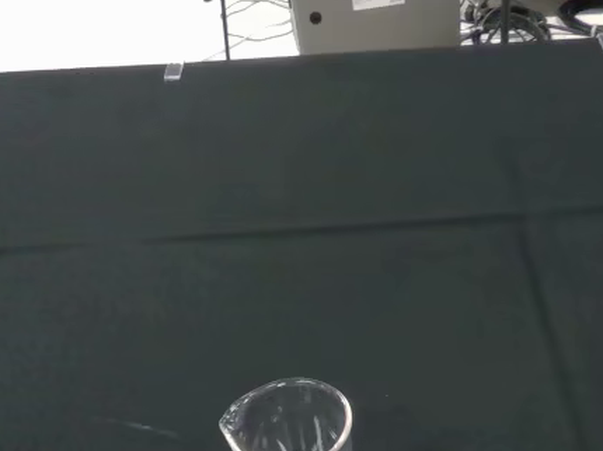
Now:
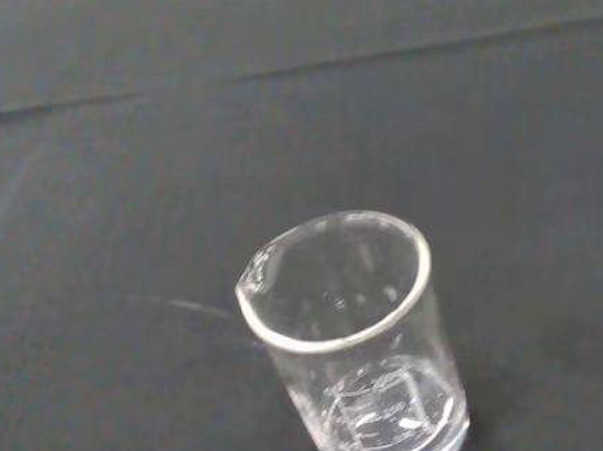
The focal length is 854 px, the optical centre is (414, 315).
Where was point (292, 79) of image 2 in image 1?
[211, 244]
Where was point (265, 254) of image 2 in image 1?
[238, 405]
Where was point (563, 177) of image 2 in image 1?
[420, 342]
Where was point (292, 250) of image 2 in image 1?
[256, 402]
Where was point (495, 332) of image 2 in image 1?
out of view
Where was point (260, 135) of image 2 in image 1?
[188, 290]
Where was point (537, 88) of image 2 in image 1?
[401, 272]
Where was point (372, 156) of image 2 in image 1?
[280, 314]
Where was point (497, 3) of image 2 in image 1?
[369, 199]
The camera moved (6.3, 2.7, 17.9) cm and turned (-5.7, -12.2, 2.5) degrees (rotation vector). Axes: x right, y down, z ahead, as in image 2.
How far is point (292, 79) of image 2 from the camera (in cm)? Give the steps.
In image 1: (211, 244)
Lens distortion: small
Corrected for the turn = (211, 244) rotated by (5.7, 12.2, -2.5) degrees = (391, 165)
Shift in x = 391 - 292 = 99 px
Pixels from centre = 391 - 414 = -23 px
Depth = (focal length * move right - pixels from centre * move ahead) / shift = (854 * 6.3 - (-23) * 17.9) / 99 = (5380.2 - (-411.7)) / 99 = 5791.9 / 99 = 58.5 cm
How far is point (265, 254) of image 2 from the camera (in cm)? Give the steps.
In image 1: (238, 405)
Lens distortion: small
Corrected for the turn = (238, 405) rotated by (5.7, 12.2, -2.5) degrees = (425, 322)
Shift in x = 425 - 265 = 160 px
Pixels from centre = 425 - 414 = 11 px
Depth = (focal length * move right - pixels from centre * move ahead) / shift = (854 * 6.3 - 11 * 17.9) / 160 = (5380.2 - 196.9) / 160 = 5183.3 / 160 = 32.4 cm
